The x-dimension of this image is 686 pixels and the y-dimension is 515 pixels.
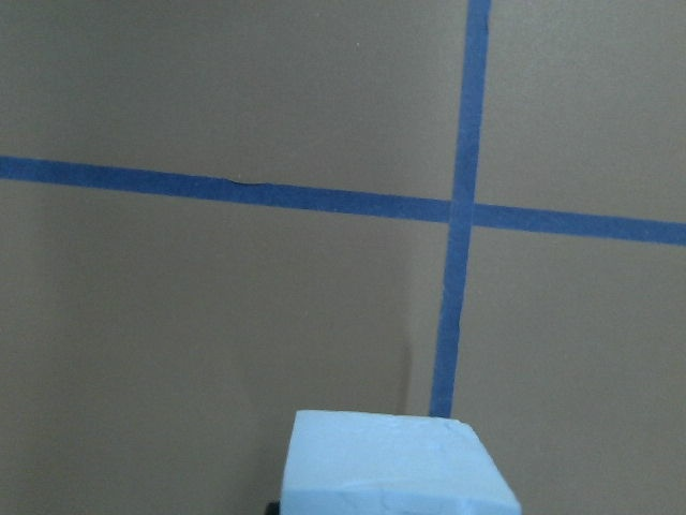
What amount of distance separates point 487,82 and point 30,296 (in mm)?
220

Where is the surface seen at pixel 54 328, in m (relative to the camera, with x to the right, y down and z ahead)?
(-0.127, 0.032, 0.217)

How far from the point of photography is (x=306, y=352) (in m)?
0.217

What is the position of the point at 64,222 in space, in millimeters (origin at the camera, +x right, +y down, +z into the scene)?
(-122, -14, 216)

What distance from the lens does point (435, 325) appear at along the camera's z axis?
0.712 feet

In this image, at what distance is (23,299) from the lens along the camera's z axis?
0.710ft

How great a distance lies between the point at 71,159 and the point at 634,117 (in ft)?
0.808

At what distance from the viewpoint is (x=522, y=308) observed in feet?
0.713

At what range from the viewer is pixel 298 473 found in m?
0.122

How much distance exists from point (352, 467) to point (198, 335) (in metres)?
0.114

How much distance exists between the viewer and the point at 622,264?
0.217 meters

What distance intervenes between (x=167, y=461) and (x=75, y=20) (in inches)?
7.74

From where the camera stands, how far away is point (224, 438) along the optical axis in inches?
8.57

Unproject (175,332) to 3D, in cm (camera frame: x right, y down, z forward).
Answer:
(-7.4, 3.3, 21.7)

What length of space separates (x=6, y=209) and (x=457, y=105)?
0.202m

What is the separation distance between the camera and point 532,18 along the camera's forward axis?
0.703ft

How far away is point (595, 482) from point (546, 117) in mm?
163

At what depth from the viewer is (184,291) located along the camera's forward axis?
21.6cm
